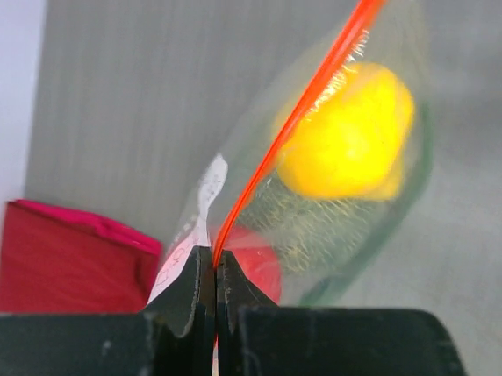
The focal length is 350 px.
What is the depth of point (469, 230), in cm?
31.8
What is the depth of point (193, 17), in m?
0.391
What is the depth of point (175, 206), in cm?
41.2
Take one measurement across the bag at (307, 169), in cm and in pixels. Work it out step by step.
Real size ≈ 19.3 cm
Edge pixels: (242, 119), (390, 232)
Size in the image = √((390 - 242)² + (232 - 119)²) = 186 px
